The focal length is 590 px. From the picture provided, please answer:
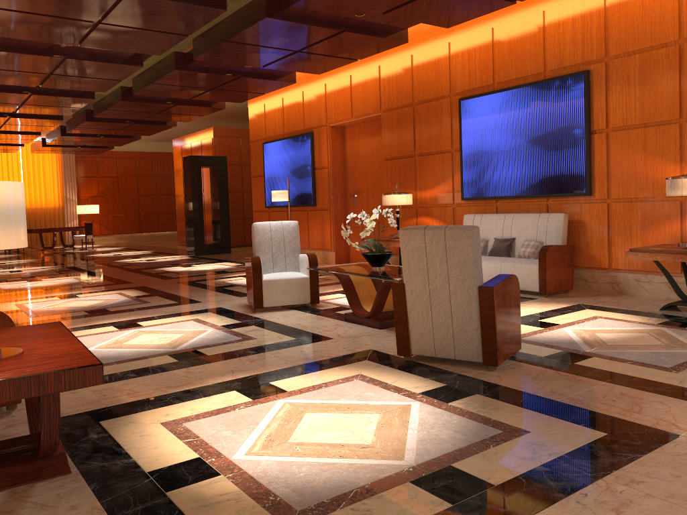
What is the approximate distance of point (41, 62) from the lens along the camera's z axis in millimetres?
8316

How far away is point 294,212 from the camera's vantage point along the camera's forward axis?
1239 cm

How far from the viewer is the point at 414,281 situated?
4.06 meters

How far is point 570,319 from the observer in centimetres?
546

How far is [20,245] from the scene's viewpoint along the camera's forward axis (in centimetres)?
249

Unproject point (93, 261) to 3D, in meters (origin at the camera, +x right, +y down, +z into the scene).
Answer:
(-5.96, 0.67, 14.17)

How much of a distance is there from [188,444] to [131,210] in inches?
941

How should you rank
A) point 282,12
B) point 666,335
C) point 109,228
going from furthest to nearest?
point 109,228
point 282,12
point 666,335

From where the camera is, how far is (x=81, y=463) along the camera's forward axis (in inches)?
106

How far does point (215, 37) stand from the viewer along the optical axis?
785 cm

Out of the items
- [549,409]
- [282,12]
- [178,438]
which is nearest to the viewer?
[178,438]

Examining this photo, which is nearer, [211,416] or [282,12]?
[211,416]

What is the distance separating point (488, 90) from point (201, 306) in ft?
15.5

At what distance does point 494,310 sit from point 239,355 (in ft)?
6.50

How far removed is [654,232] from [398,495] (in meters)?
5.27

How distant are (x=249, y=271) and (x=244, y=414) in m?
3.45

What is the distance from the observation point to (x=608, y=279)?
6.90 m

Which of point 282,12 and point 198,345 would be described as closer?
point 198,345

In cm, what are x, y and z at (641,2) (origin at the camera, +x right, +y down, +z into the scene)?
(319, -248, 637)

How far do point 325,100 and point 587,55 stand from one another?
5411 mm

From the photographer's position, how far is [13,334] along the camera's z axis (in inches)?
117

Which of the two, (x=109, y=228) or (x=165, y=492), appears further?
(x=109, y=228)

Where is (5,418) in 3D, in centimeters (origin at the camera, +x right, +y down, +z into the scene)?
(-189, 103, 332)
